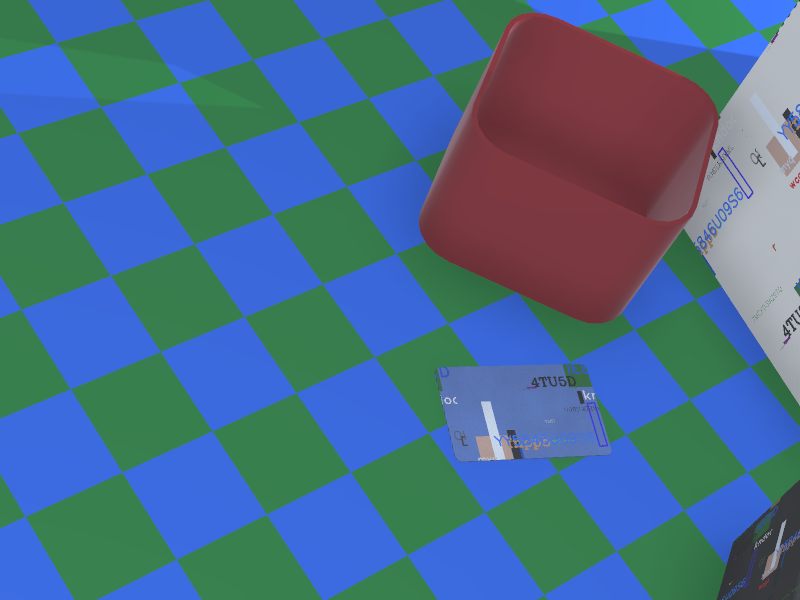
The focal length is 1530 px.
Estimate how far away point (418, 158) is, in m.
0.855
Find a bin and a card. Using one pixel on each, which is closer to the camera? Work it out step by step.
Bin: at (583, 140), depth ≈ 87.4 cm
Card: at (521, 412), depth ≈ 77.7 cm
Comparison: 77.7 < 87.4
Closer to the camera: card
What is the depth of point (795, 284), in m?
0.815
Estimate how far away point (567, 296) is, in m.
0.811
